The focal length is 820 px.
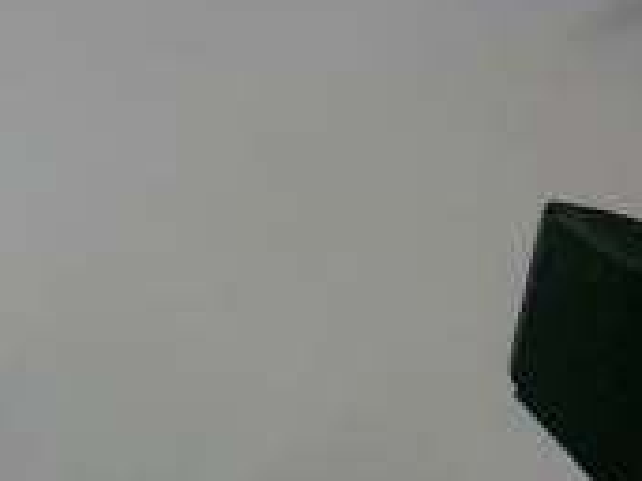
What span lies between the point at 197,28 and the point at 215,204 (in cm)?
12.8

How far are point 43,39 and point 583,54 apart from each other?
8.95 inches

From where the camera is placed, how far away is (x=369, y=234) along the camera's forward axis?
250 mm

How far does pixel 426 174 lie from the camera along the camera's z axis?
0.28 meters

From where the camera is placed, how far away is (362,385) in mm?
201

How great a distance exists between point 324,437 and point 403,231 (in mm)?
87

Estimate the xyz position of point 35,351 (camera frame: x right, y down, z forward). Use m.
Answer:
(-0.068, 0.027, 0.186)

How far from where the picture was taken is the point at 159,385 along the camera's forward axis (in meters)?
0.19

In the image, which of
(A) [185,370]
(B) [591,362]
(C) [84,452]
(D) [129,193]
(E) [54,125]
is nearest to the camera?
(B) [591,362]

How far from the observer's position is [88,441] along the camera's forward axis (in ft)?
0.56

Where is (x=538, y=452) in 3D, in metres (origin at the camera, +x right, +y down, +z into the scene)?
(0.047, 0.048, 0.197)

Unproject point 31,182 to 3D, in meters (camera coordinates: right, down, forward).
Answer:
(-0.088, -0.018, 0.240)

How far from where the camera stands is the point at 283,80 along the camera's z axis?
1.046 ft

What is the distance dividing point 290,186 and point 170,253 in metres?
0.05

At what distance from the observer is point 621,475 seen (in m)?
0.09

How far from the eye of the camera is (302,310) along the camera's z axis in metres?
0.22

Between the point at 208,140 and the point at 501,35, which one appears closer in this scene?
the point at 208,140

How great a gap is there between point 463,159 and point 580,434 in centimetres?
20.2

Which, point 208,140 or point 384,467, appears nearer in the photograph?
point 384,467

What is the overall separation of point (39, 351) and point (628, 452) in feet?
0.45

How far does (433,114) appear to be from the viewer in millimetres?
316

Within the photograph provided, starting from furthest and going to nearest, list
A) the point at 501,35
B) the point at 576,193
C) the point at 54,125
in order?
the point at 501,35 → the point at 576,193 → the point at 54,125

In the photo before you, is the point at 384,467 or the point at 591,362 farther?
the point at 384,467
